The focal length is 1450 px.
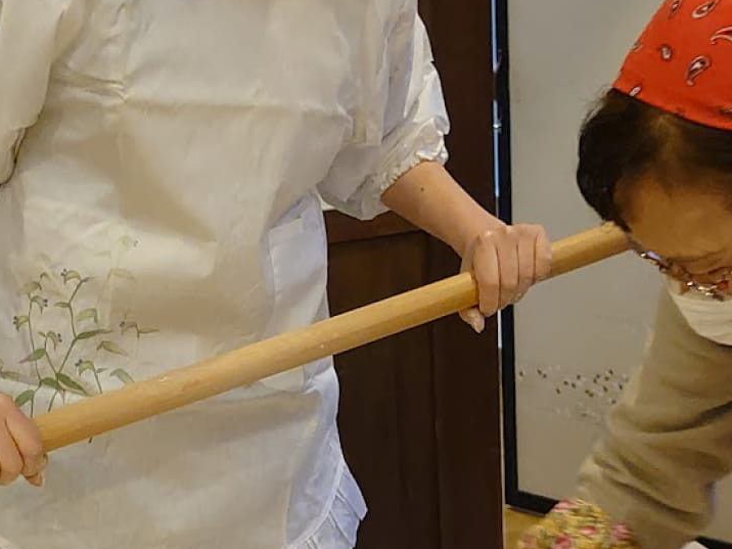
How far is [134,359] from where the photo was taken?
1.26 meters

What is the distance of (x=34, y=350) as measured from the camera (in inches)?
49.9

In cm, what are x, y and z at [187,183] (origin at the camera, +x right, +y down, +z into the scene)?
(-15, -8, 123)

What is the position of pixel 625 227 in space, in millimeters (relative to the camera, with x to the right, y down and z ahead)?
(176, -32, 973)

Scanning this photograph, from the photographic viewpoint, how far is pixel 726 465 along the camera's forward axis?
1.17m

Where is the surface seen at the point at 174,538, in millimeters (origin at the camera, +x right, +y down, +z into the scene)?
(-171, 236, 1313)

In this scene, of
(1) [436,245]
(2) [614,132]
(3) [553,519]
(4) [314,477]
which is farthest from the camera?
(1) [436,245]

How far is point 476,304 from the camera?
1232mm

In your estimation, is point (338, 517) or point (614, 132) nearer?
point (614, 132)

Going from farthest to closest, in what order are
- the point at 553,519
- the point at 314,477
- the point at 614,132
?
the point at 314,477 > the point at 553,519 > the point at 614,132

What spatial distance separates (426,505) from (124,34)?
1276 millimetres

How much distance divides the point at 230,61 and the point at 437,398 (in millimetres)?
1114

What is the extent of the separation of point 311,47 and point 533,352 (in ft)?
6.49

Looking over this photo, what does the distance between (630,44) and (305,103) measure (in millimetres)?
1708

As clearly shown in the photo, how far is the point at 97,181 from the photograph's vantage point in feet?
4.04

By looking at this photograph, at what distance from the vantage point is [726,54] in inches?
33.9

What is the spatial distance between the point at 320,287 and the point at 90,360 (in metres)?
0.23

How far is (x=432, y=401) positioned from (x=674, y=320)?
1.12 metres

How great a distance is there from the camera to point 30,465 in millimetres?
1083

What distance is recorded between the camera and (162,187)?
1.22 metres

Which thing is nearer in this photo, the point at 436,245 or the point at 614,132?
the point at 614,132

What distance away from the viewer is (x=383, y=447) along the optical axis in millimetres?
2248

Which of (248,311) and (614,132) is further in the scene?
(248,311)
